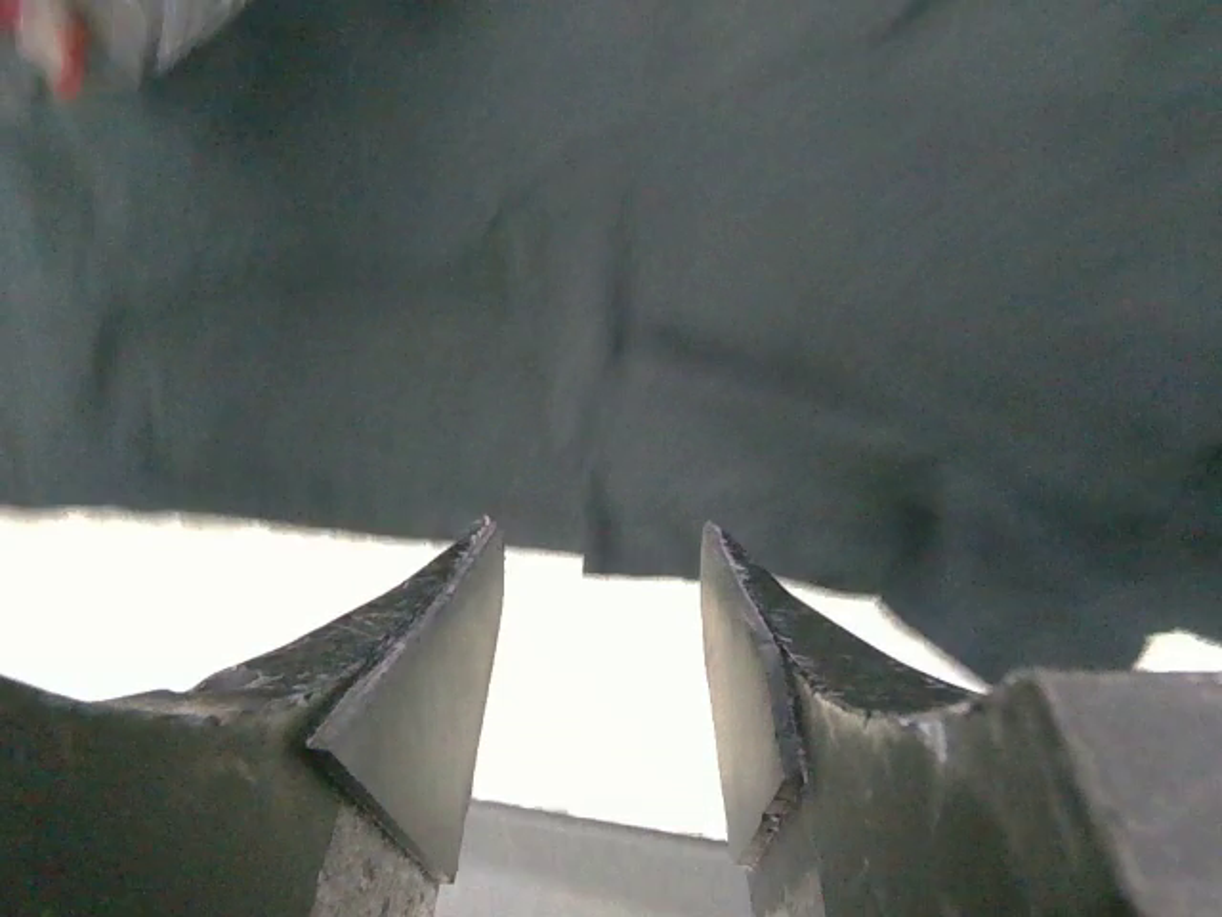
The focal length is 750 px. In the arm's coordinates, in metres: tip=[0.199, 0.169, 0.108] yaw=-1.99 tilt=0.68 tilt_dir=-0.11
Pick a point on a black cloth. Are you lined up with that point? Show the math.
Black cloth: at (846, 281)
Where the gripper would land if lowered vertically: (690, 442)
Error right in the picture ≈ 0.047 m
Error up in the picture ≈ 0.050 m
Picture right, in the arm's axes = (cos(yaw), sin(yaw)) = (cos(-1.99), sin(-1.99)) = (-0.407, -0.913)
Picture up, in the arm's axes = (-sin(yaw), cos(yaw)) = (0.913, -0.407)
Move = error right · picture right + error up · picture up = 0.047 · (-0.407, -0.913) + 0.050 · (0.913, -0.407) = (0.027, -0.063) m
Target = tip + move = (0.199, 0.169) + (0.027, -0.063) = (0.226, 0.106) m
Distance to move = √(0.027² + (-0.063)²) = 0.069 m
Lined up (within 0.02 m)? 0.069 ≥ 0.02, so no
